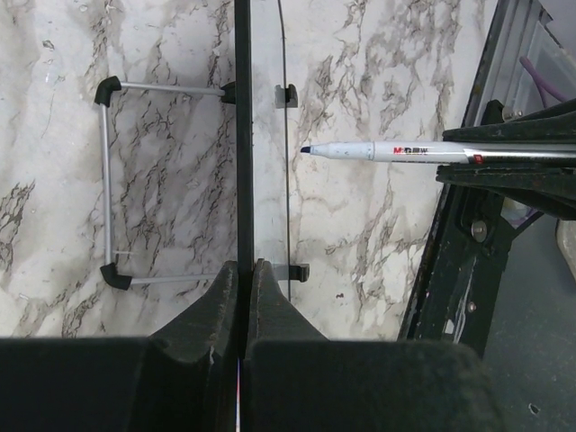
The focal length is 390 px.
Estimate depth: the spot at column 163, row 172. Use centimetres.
31.0 cm.
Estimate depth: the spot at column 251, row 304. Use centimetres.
9.9 cm.
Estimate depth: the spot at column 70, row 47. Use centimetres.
28.1 cm.
